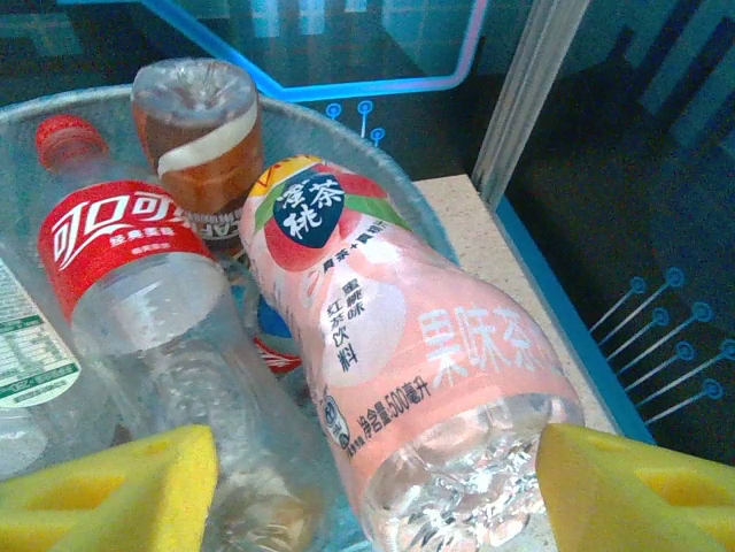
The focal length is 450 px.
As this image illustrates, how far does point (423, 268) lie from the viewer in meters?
0.125

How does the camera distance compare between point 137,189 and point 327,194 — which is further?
point 137,189

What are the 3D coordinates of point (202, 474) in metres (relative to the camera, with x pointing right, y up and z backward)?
(-0.032, -0.038, -0.087)

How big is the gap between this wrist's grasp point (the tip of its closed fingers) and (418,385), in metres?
0.017

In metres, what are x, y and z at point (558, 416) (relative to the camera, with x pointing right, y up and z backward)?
(0.042, -0.030, -0.099)

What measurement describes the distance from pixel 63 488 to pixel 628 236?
48.7cm

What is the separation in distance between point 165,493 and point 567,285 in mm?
550

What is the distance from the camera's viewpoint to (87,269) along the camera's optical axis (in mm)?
164

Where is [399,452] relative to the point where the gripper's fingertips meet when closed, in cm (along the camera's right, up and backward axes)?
(0.5, -0.3, -0.5)

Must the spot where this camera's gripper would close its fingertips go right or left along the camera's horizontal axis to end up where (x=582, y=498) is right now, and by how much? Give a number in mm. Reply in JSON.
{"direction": "right", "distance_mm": 35}

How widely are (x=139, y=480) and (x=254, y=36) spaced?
17.37 inches

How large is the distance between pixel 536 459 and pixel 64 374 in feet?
0.546

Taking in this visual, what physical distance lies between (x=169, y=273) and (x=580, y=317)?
492 mm

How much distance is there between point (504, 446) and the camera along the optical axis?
0.323 feet

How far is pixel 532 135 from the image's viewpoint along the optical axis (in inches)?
21.97

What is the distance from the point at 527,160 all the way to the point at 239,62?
1.199ft

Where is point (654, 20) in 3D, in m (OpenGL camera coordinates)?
(0.239, 0.218, -0.373)

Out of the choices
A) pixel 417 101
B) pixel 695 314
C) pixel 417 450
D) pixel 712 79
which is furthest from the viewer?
pixel 417 101

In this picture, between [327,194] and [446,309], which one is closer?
[446,309]

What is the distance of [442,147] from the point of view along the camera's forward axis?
1.953 feet

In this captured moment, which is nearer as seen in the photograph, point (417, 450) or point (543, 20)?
point (417, 450)

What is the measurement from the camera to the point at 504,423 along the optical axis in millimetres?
95

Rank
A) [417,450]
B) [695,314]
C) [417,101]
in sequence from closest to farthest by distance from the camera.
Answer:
[417,450] < [695,314] < [417,101]

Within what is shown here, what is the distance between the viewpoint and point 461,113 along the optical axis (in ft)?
1.827

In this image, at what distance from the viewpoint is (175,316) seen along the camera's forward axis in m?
0.156

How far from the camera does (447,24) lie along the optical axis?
0.458 metres

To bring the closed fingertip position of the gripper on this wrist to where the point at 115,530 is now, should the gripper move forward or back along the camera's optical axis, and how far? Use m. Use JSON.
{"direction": "back", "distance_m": 0.034}
